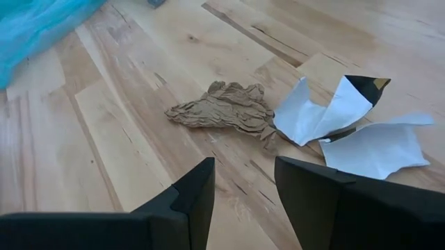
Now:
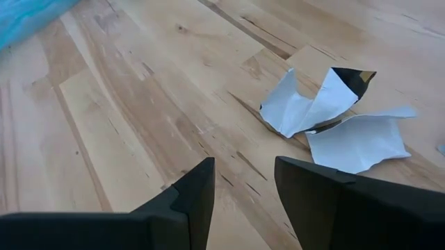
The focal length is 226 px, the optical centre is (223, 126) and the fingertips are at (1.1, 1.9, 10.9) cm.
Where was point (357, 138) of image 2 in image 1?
[373, 146]
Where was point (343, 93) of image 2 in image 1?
[357, 100]
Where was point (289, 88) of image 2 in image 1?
[301, 96]
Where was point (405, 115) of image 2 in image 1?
[422, 122]
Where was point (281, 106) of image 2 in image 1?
[293, 114]
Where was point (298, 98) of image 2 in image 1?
[311, 106]
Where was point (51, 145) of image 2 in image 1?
[67, 154]
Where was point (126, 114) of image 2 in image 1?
[139, 123]
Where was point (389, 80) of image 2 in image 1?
[405, 86]
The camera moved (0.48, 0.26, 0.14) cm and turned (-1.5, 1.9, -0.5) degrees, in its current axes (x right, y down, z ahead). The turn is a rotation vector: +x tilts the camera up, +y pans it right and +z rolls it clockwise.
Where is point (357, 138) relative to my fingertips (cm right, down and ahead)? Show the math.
Match in image 1: (373, 146)
Lens distortion: small
Corrected for the turn = (373, 146) rotated by (1.5, -1.9, 0.5) degrees = (362, 141)
Shift in x = 362 - 357 = 5 px, too small to triangulate
Estimated depth ≈ 18.5 cm
Right of the camera = (x - centre x) · depth / focal length = (357 - 223) · 18.5 / 226 = 11.0 cm
Down from the camera = (y - centre y) · depth / focal length = (138 - 126) · 18.5 / 226 = 1.0 cm
From the fingertips = (right, down, depth) - fingertips = (11.0, 1.0, 18.5) - (1.1, 1.9, 10.9) = (9.9, -0.9, 7.6) cm
If I closed now, would that point be between the fingertips? no
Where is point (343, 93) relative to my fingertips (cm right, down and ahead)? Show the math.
Match in image 1: (357, 100)
Lens distortion: small
Corrected for the turn = (357, 100) rotated by (1.5, -1.9, 0.5) degrees = (348, 96)
Shift in x = 348 - 343 = 5 px, too small to triangulate
Estimated depth ≈ 18.2 cm
Right of the camera = (x - centre x) · depth / focal length = (343 - 223) · 18.2 / 226 = 9.7 cm
Down from the camera = (y - centre y) · depth / focal length = (93 - 126) · 18.2 / 226 = -2.7 cm
From the fingertips = (right, down, depth) - fingertips = (9.7, -2.7, 18.2) - (1.1, 1.9, 10.9) = (8.6, -4.6, 7.3) cm
If I closed now, would that point be between the fingertips? no
